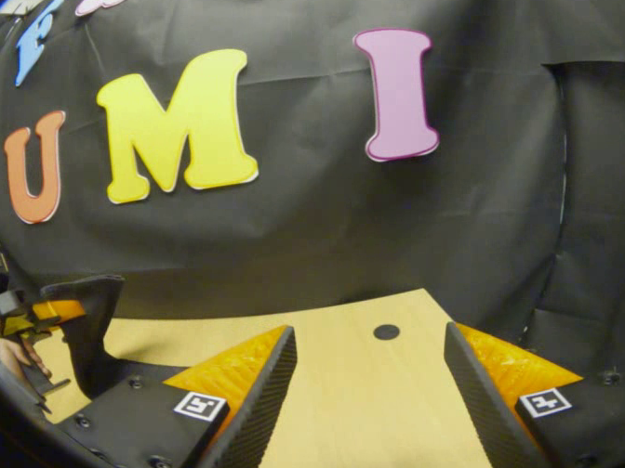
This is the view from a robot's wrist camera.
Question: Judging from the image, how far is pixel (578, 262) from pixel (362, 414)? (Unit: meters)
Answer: 0.733

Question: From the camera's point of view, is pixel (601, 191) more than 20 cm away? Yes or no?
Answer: Yes

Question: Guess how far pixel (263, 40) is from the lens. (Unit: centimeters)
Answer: 52.3

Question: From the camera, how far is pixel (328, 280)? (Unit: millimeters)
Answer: 735

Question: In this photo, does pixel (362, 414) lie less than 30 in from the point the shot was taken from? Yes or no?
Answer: Yes

